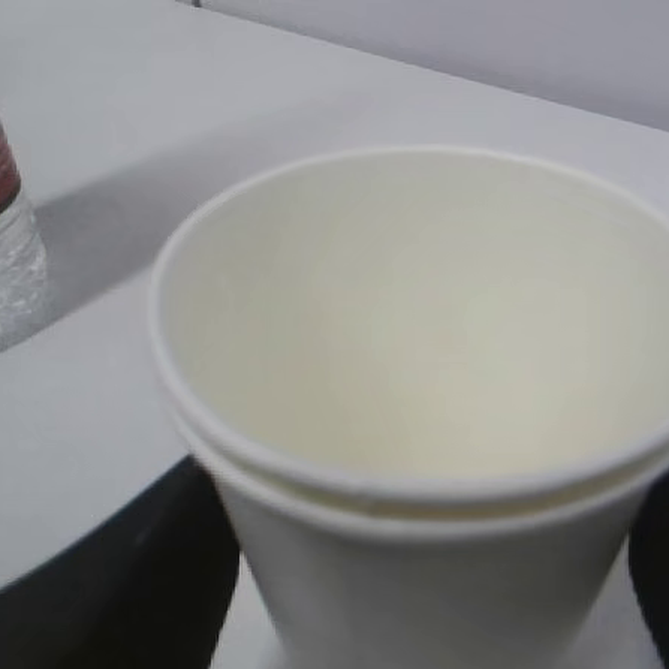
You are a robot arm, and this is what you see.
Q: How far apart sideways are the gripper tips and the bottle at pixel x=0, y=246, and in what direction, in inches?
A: left: 4.5 in
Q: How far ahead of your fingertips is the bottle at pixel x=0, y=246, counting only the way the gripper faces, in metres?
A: 0.094 m
